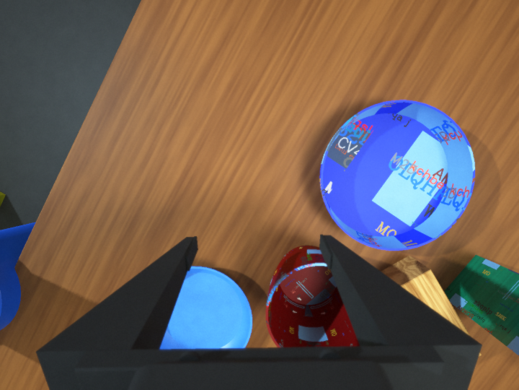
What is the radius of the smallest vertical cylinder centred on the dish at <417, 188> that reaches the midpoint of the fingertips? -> 0.097 metres.
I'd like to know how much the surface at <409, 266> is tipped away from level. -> 90°.
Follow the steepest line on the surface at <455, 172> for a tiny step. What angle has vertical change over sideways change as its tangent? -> 79°.
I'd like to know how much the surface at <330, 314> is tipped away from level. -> 80°.
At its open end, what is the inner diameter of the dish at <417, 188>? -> 0.100 metres.
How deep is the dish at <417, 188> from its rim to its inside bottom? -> 0.021 metres.
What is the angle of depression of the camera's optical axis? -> 83°.
